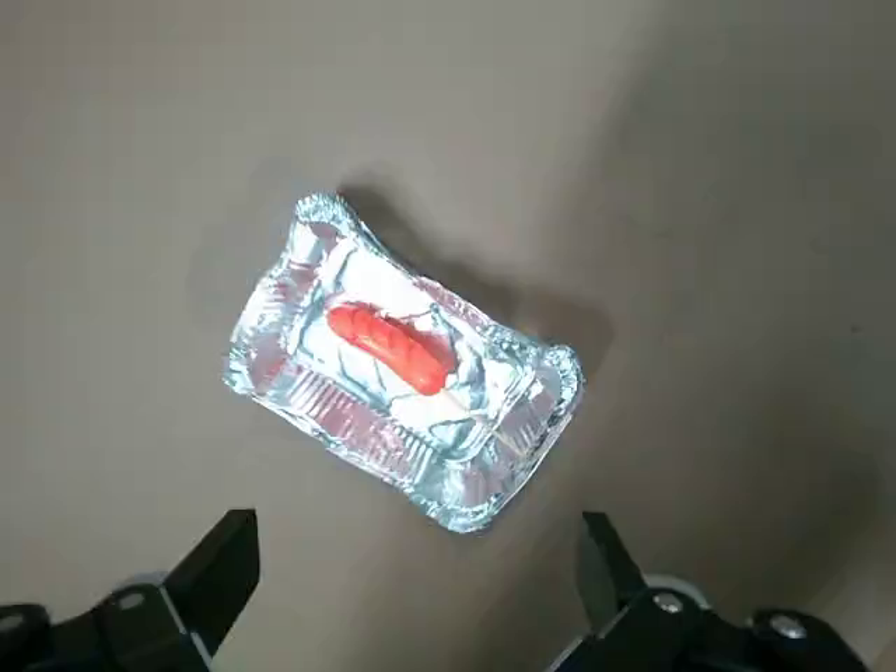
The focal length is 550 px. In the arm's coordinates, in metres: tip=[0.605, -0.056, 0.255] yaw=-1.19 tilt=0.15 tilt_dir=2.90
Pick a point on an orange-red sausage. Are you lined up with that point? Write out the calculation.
Orange-red sausage: pixel (359, 325)
Spot straight below the gripper: (473, 333)
Gap right in the image ~ -0.084 m
Gap up in the image ~ 0.003 m
Image right, in the arm's axes = (cos(yaw), sin(yaw)) = (cos(-1.19), sin(-1.19)) = (0.372, -0.928)
Image up, in the arm's axes = (-sin(yaw), cos(yaw)) = (0.928, 0.372)
Move = gap right * image right + gap up * image up = -0.084 * (0.372, -0.928) + 0.003 * (0.928, 0.372) = (-0.028, 0.079) m
New position = tip + move = (0.605, -0.056) + (-0.028, 0.079) = (0.577, 0.023) m
Length of the move = sqrt((-0.028)**2 + 0.079**2) = 0.084 m
Lined up (within 0.02 m)? 0.084 >= 0.02, so no
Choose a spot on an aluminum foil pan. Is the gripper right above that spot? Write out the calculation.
Aluminum foil pan: pixel (458, 448)
Spot straight below the gripper: (473, 333)
Gap right in the image ~ -0.012 m
Gap up in the image ~ -0.089 m
Image right, in the arm's axes = (cos(yaw), sin(yaw)) = (cos(-1.19), sin(-1.19)) = (0.372, -0.928)
Image up, in the arm's axes = (-sin(yaw), cos(yaw)) = (0.928, 0.372)
Move = gap right * image right + gap up * image up = -0.012 * (0.372, -0.928) + (-0.089) * (0.928, 0.372) = (-0.087, -0.022) m
New position = tip + move = (0.605, -0.056) + (-0.087, -0.022) = (0.518, -0.078) m
Length of the move = sqrt((-0.087)**2 + (-0.022)**2) = 0.090 m
Lined up (within 0.02 m)? 0.090 >= 0.02, so no
